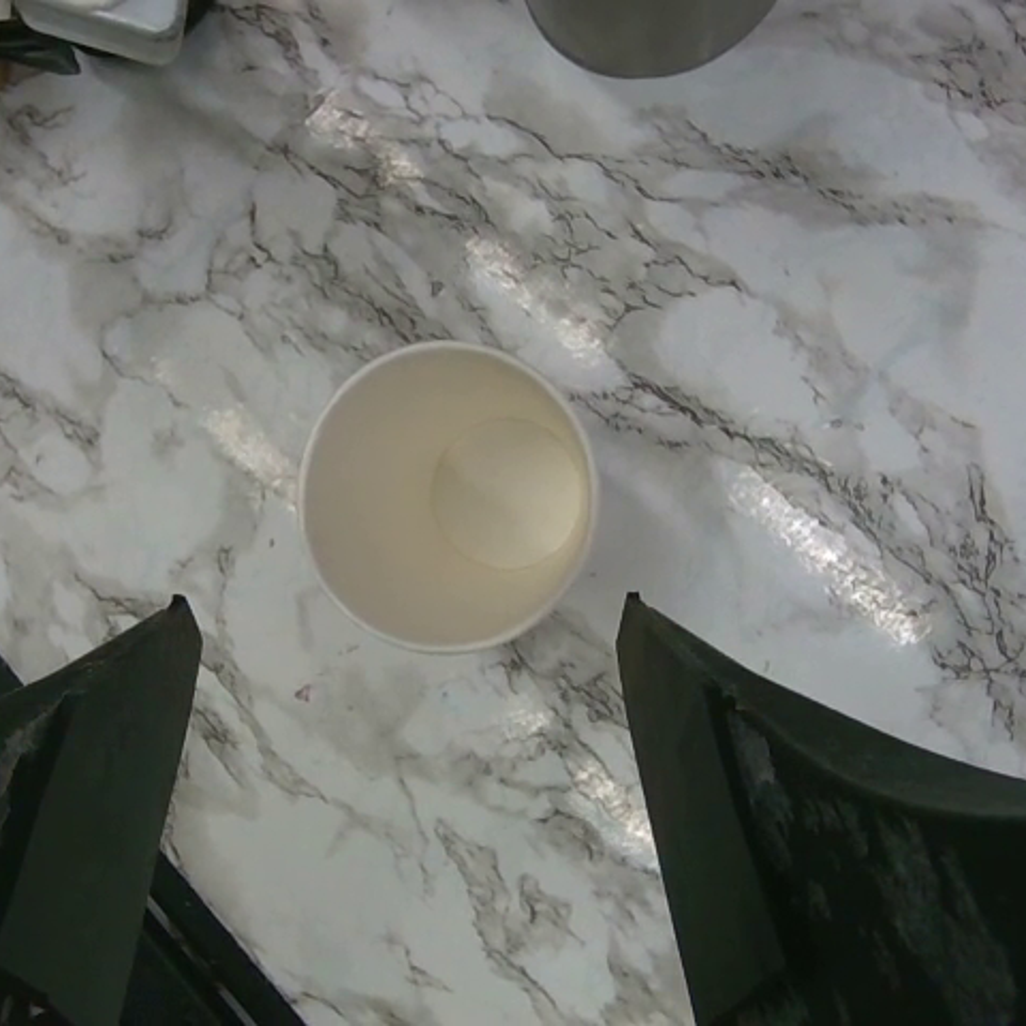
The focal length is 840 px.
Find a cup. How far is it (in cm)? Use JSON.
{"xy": [449, 490], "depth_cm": 35.0}
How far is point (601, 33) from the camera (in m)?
0.299
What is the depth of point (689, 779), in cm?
10.9
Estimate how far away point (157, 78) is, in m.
0.378
